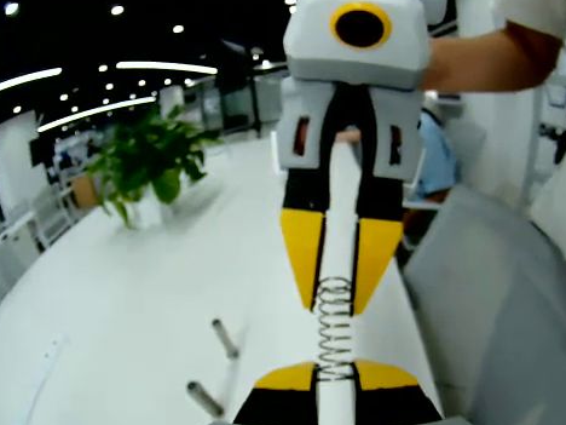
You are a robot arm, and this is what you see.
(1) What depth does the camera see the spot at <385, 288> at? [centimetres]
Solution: 32.2
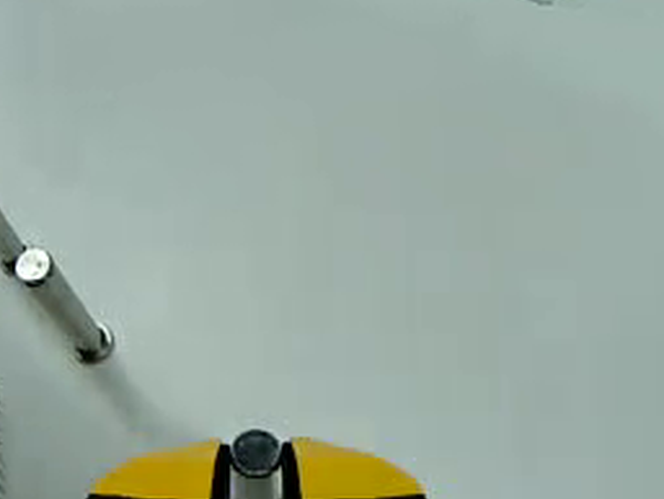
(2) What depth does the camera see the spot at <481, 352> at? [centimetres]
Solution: 19.8
